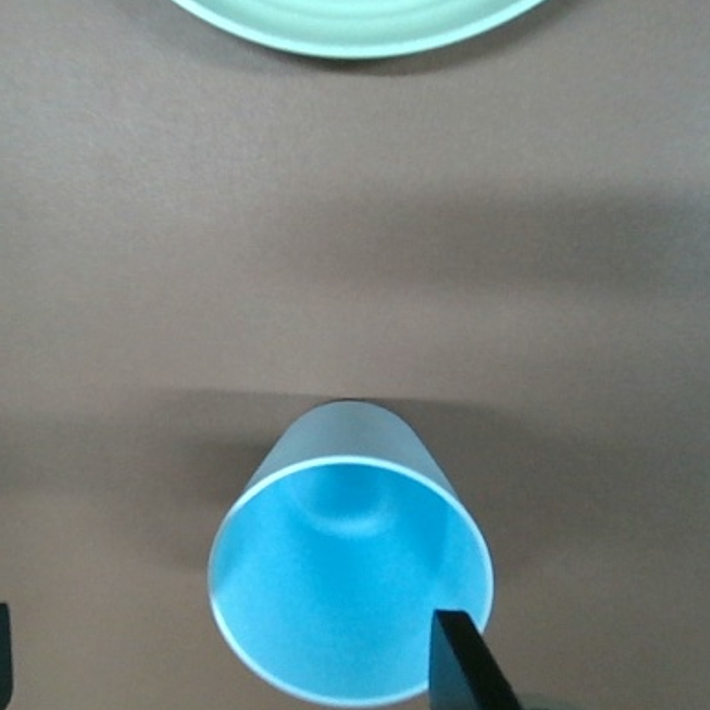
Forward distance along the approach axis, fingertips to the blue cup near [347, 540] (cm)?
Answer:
11.1
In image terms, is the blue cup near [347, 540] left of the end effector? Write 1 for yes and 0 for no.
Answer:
0
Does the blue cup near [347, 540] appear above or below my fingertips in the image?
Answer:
above
